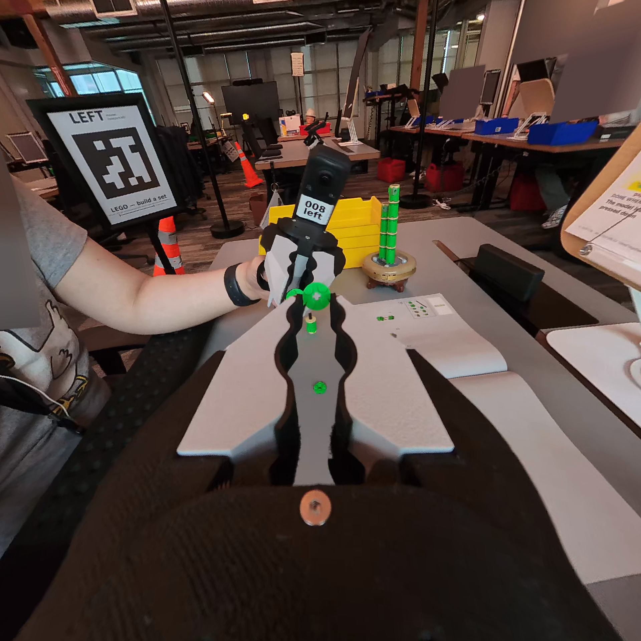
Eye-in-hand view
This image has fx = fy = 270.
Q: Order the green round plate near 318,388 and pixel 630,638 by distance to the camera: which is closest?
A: pixel 630,638
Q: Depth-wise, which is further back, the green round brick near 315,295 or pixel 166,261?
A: pixel 166,261
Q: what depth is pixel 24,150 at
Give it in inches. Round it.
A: about 126 inches
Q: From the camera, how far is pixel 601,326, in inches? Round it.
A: about 16 inches
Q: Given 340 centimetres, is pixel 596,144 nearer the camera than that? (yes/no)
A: yes
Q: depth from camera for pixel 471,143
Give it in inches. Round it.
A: about 104 inches
